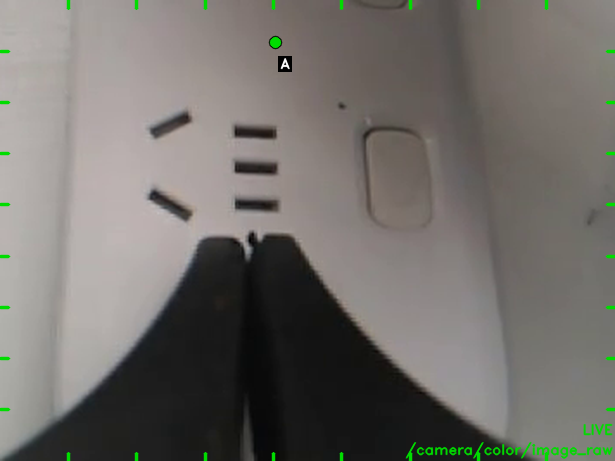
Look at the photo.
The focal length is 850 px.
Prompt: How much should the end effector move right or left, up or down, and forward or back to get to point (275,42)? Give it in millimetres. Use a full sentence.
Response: For the jaws to reach point (275,42), they need to travel 5 mm right, 30 mm up and 44 mm forward.

